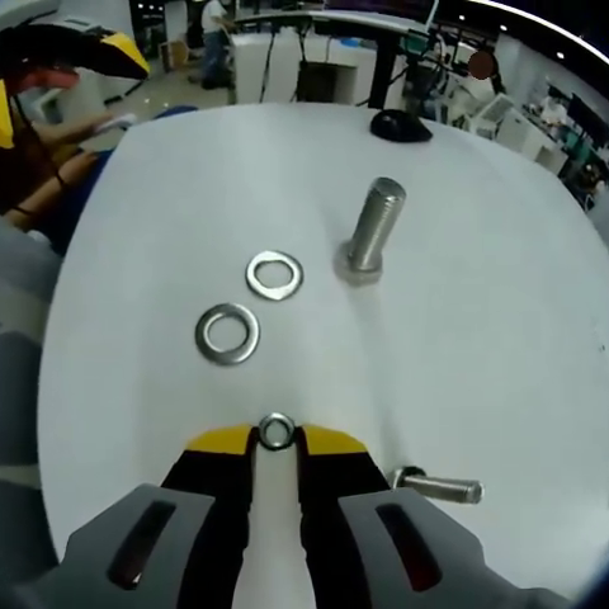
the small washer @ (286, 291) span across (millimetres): 36
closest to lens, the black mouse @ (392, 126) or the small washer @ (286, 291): small washer
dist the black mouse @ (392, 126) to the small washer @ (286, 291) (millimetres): 281
